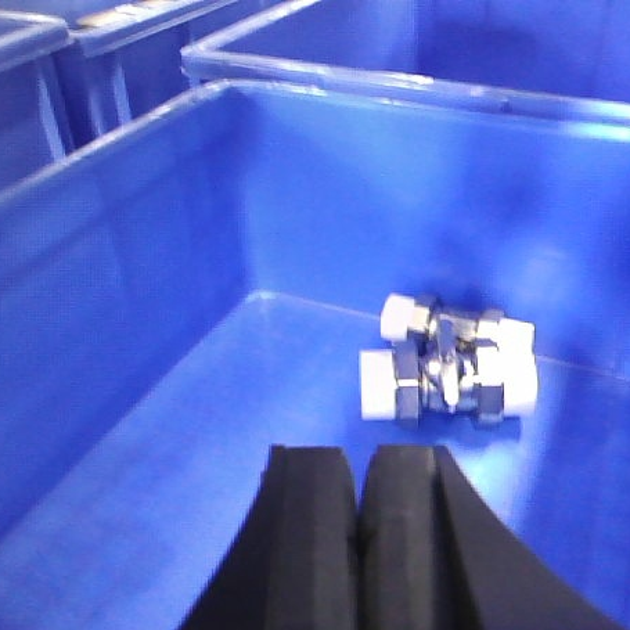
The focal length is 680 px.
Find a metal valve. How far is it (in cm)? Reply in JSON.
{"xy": [456, 360], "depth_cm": 40.2}
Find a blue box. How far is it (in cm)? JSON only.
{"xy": [627, 63], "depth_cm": 74.1}
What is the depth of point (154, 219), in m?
0.401
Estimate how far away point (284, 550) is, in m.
0.086
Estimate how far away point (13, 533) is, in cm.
34.7
